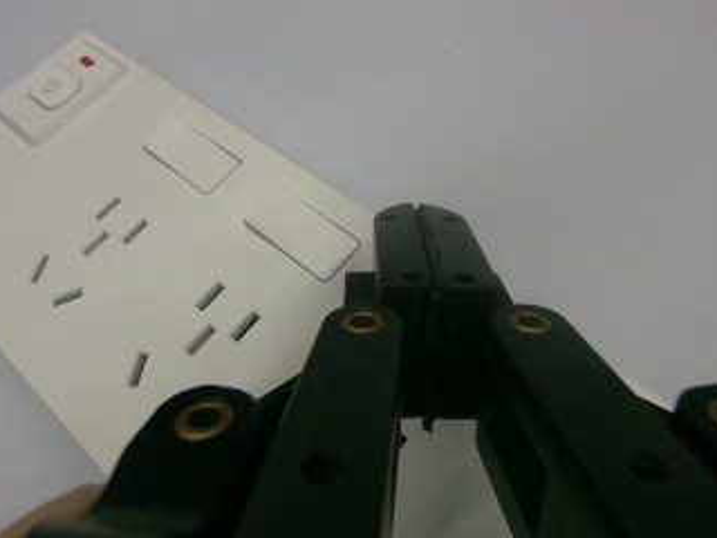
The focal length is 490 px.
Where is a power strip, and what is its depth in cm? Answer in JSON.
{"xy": [110, 270], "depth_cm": 12.6}
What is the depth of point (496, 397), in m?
0.08
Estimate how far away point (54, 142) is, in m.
0.15
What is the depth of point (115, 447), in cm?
10.6
